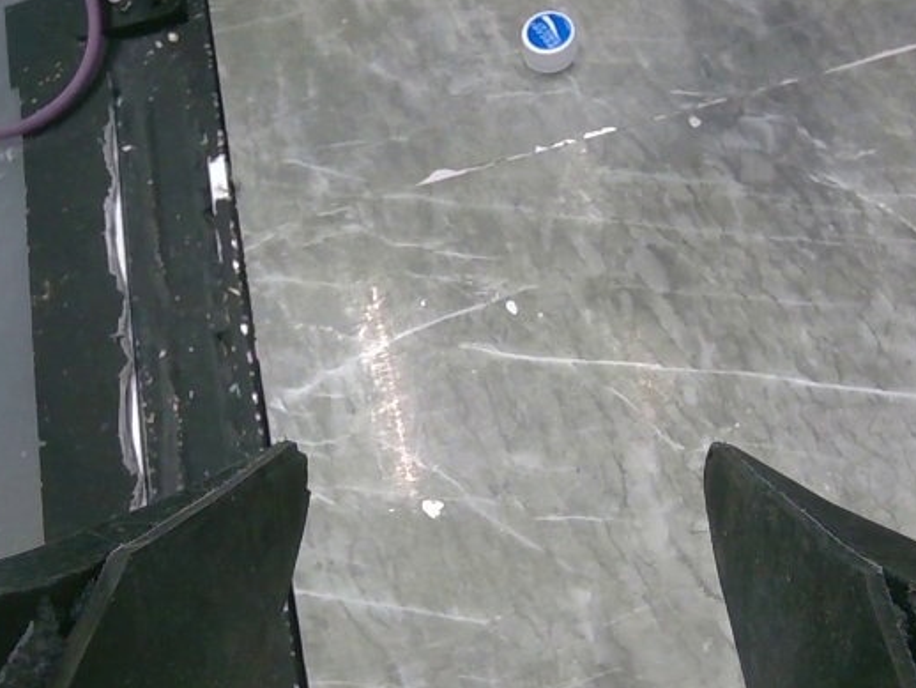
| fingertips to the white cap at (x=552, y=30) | 12.2 inches. |
